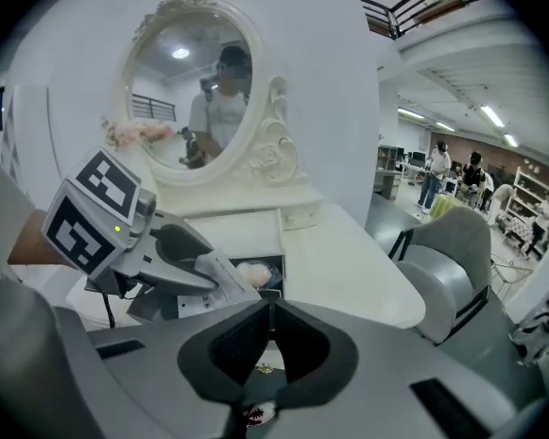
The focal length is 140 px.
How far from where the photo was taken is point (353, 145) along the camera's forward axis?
431 millimetres

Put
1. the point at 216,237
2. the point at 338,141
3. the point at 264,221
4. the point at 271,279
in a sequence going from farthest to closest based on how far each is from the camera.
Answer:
the point at 338,141, the point at 264,221, the point at 216,237, the point at 271,279

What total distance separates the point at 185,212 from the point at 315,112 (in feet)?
1.564

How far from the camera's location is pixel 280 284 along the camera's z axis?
0.190 m

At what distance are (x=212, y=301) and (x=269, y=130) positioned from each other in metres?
0.435

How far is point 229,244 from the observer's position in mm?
242

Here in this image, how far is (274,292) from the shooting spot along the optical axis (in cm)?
18.3

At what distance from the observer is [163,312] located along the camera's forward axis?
17.5cm

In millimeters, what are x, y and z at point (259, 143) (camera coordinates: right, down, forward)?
(-43, -225, 395)

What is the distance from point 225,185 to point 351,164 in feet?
1.428

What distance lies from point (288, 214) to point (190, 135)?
0.431 m

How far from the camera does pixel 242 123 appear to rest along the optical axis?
1.225 ft

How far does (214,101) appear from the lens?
373mm

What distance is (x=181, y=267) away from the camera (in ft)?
0.444

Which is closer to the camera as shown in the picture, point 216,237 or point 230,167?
point 216,237

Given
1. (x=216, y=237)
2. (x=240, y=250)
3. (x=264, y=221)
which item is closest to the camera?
(x=240, y=250)

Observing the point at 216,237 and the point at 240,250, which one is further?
the point at 216,237

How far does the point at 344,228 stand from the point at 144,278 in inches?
16.86

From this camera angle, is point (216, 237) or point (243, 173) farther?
point (243, 173)

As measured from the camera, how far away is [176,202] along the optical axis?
441 mm

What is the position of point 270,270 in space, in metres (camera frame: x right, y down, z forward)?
(-0.005, 0.076, 0.204)

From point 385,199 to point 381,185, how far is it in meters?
0.436

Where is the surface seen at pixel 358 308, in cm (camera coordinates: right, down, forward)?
(13.4, 13.7, 18.4)
